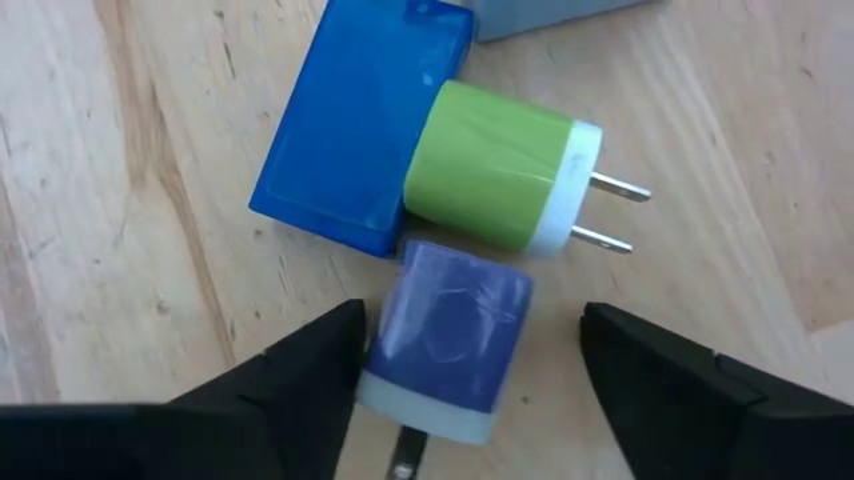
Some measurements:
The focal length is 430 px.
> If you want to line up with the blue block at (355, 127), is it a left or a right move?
left
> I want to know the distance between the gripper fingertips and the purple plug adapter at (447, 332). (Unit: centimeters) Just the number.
3.0
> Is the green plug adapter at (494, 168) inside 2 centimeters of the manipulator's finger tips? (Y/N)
N
